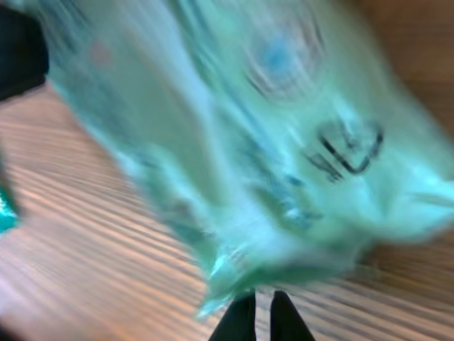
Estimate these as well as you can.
remaining end effector advance to the pale green packet @ 243,103? Report lengths in cm.
=> 0.9 cm.
image from the wrist: is it up or down to get on the pale green packet @ 243,103
A. down
B. up
=> B
What lateral correction lines the TCP up with the pale green packet @ 243,103? Report lengths in cm.
=> Left: 0.4 cm.
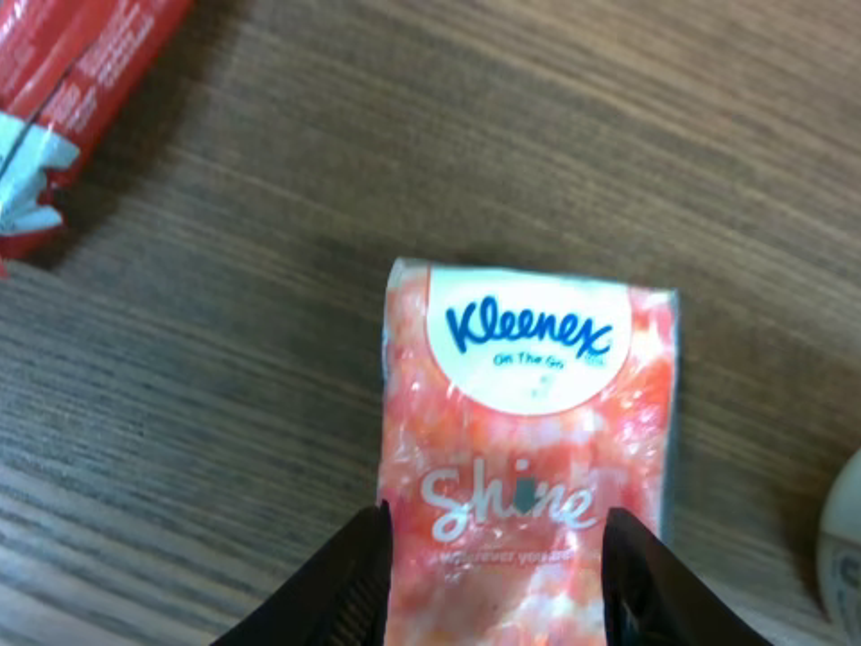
remaining end effector advance to the red sachet @ 58,61?
A. 1.8 cm
B. 1.2 cm
C. 4.6 cm
D. 2.9 cm
=> C
image from the wrist: is it up or down to get on the red sachet @ 58,61
A. down
B. up
=> B
What lateral correction lines the TCP up with the red sachet @ 58,61?
A. right: 8.2 cm
B. left: 8.2 cm
=> B
